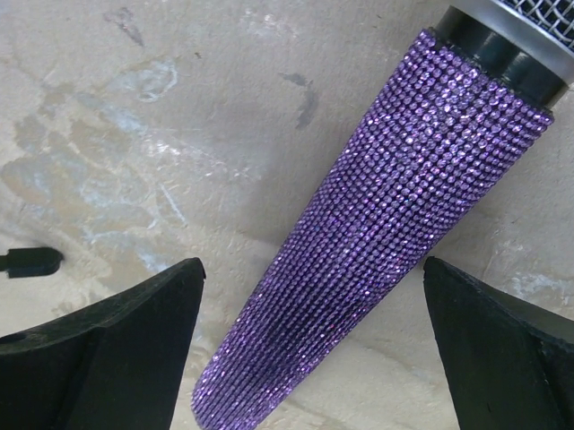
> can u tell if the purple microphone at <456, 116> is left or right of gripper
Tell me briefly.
I'm going with right.
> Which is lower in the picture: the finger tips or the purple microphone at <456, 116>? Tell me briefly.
In the picture, the finger tips appear lower than the purple microphone at <456, 116>.
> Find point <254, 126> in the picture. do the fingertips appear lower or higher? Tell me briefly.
In the picture, the fingertips appear lower than point <254, 126>.
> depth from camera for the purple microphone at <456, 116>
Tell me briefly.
I'd estimate 0.089 meters.
